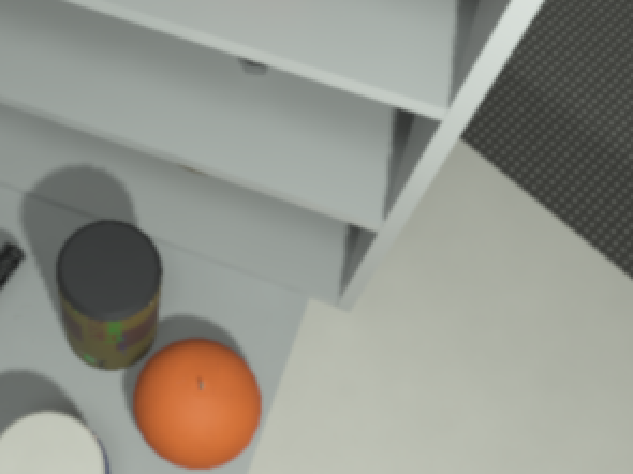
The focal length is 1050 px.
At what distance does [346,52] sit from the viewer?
1.697 feet

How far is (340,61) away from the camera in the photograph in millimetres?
515

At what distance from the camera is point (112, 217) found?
766 millimetres

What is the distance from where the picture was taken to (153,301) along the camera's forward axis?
0.640 metres

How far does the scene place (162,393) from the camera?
663 mm

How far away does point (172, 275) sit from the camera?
76.8cm
